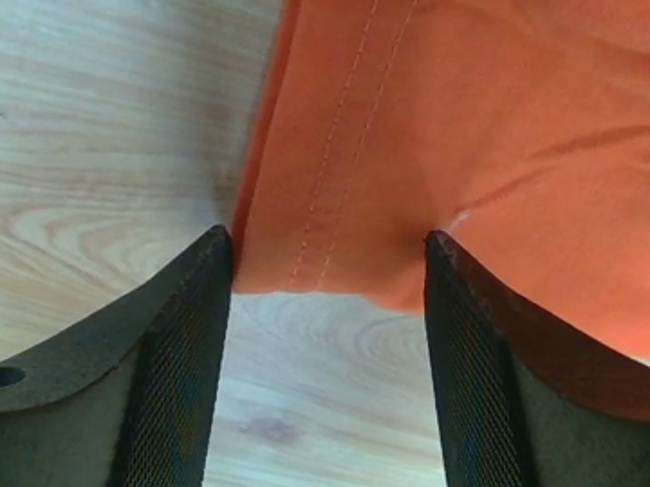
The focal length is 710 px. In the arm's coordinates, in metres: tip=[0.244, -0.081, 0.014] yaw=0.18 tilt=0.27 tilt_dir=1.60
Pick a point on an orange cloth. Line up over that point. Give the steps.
Orange cloth: at (591, 87)
Where the gripper would land: (326, 239)
Offset right in the picture: about 0.050 m
Offset up in the picture: about 0.038 m
Picture right, in the arm's axes = (cos(yaw), sin(yaw)) = (cos(0.18), sin(0.18)) = (0.984, 0.179)
Picture up, in the arm's axes = (-sin(yaw), cos(yaw)) = (-0.179, 0.984)
Move = offset right * picture right + offset up * picture up = 0.050 * (0.984, 0.179) + 0.038 * (-0.179, 0.984) = (0.042, 0.046) m
Target = tip + move = (0.244, -0.081) + (0.042, 0.046) = (0.286, -0.035) m
Distance to move = sqrt(0.042^2 + 0.046^2) = 0.062 m
Lined up already (within 0.02 m)? 0.062 >= 0.02, so no
